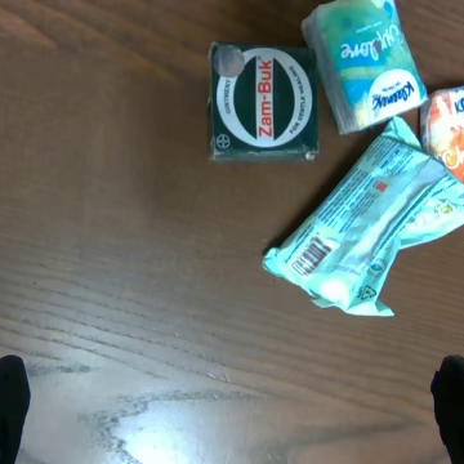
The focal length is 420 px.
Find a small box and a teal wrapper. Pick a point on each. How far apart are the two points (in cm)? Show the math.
Small box: pixel (264, 76), depth ~ 23.7 cm
Teal wrapper: pixel (398, 204), depth ~ 24.1 cm
Difference across the image ~ 10.6 cm
Depth difference = 24.1 - 23.7 = 0.4 cm
Distance = sqrt(difference across the image**2 + depth difference**2) = sqrt(10.6**2 + 0.4**2) = 10.6 cm
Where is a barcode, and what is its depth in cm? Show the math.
Pixel: (319, 250)
Edges: (299, 274), (323, 242)
Apparent span = sqrt((323 - 299)**2 + (274 - 242)**2) = 40 px
Real span ~ 2.3 cm
Depth = focal length * real span / apparent span = 420 * 2.3 / 40 = 24.1 cm
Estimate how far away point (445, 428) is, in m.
0.090
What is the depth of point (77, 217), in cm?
25.0
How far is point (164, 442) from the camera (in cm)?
26.1
